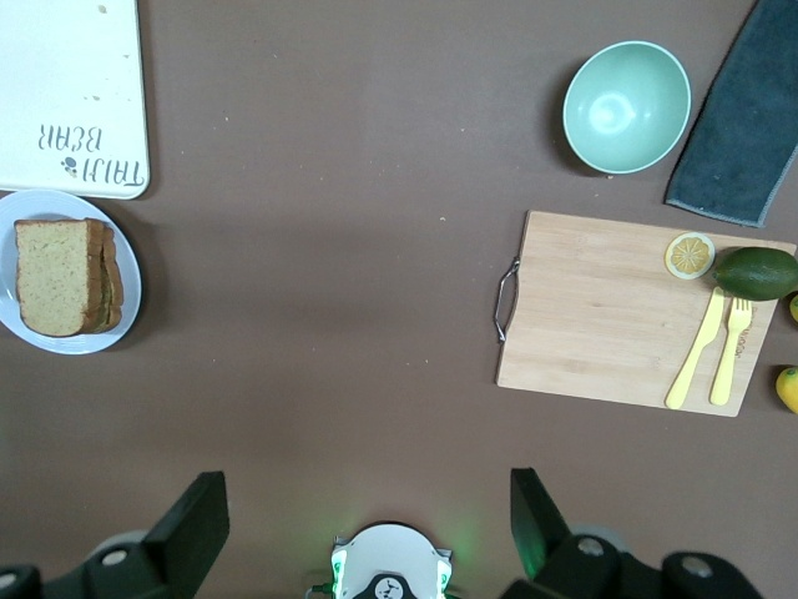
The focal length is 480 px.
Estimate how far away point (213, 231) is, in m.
0.633
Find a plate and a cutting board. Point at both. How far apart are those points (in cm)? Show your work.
Plate: at (45, 205), depth: about 60.9 cm
Cutting board: at (602, 327), depth: about 62.6 cm
Gap across the image: about 73.3 cm
Depth gap = 62.6 - 60.9 = 1.7 cm
Total distance = sqrt(gap across the image^2 + depth gap^2) = sqrt(73.3^2 + 1.7^2) = 73.3 cm
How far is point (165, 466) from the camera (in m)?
0.738
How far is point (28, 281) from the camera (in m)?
0.590
